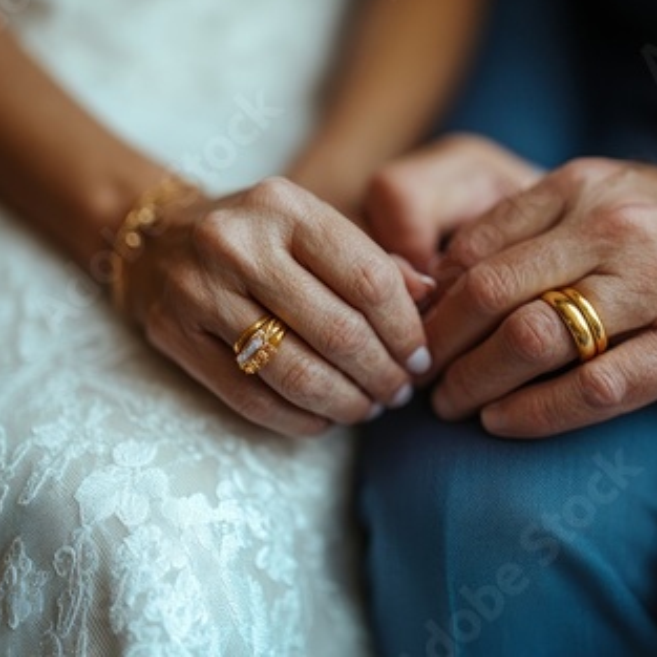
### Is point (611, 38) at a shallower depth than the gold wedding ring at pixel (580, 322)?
No.

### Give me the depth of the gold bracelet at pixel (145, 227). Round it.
61 centimetres.

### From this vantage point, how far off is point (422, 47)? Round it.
72 centimetres.

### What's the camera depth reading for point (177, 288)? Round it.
57 centimetres.

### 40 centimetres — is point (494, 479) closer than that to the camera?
No.

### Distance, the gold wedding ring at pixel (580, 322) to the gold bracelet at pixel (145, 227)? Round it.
18 centimetres.

